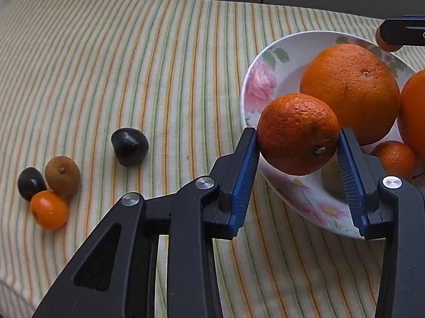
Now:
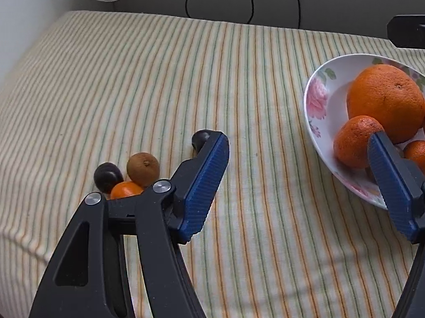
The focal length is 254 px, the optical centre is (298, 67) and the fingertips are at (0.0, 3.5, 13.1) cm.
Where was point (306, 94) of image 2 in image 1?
[246, 81]
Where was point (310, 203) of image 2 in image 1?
[252, 221]
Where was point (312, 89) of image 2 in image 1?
[255, 74]
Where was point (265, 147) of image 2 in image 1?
[198, 147]
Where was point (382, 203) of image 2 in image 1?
[340, 227]
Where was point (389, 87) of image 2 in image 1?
[352, 75]
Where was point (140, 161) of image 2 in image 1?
[55, 167]
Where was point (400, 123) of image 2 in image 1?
[368, 121]
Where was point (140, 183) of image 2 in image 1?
[58, 193]
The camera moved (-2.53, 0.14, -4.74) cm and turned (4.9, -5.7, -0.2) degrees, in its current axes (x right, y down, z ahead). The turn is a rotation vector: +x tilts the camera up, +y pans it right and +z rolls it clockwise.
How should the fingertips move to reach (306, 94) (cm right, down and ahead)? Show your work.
Match in image 1: (246, 81)
Lens distortion: small
Without the rotation = (246, 81) rotated by (-4.9, 5.7, 0.2) degrees = (271, 102)
Shift in x = 271 − 306 = -35 px
Pixels from centre = 271 − 298 = -27 px
Depth = (focal length × move right − pixels from centre × move ahead) ÷ shift = (254 × (-2.53) − (-27) × (-4.74)) ÷ (-35) = (-642.62 − 127.98) ÷ (-35) = -770.6 ÷ (-35) = 22.0 cm
Right of the camera = (x − centre x) × depth ÷ focal length = (306 − 298) × 22.0 ÷ 254 = 0.7 cm
Down from the camera = (y − centre y) × depth ÷ focal length = (94 − 67) × 22.0 ÷ 254 = 2.3 cm
From the fingertips = (right, down, depth) − fingertips = (0.7, 2.3, 22.0) − (0.0, 3.5, 13.1) = (0.7, -1.2, 8.9) cm
Would closing now pinch that exact spot? no
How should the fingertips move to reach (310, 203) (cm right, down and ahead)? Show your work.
Match in image 1: (252, 221)
Lens distortion: too large to triangulate
Estimated depth ≈ 17.4 cm
Right of the camera ≈ 1.0 cm
Down from the camera ≈ 10.4 cm
From the fingertips = (right, down, depth) − fingertips = (1.0, 10.4, 17.4) − (0.0, 3.5, 13.1) = (1.0, 6.9, 4.3) cm
Would closing now pinch that exact spot? no
